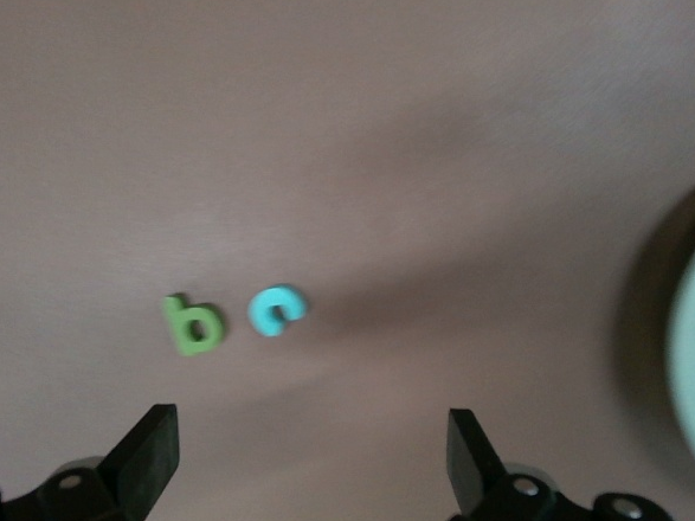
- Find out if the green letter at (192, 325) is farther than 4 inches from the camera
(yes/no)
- yes
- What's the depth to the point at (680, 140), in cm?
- 22.0 centimeters
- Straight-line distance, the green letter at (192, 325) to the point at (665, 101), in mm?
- 258 millimeters
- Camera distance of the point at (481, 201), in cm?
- 22.7 centimeters
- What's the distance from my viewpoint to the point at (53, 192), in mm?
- 232 millimeters
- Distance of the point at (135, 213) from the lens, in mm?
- 232 millimeters
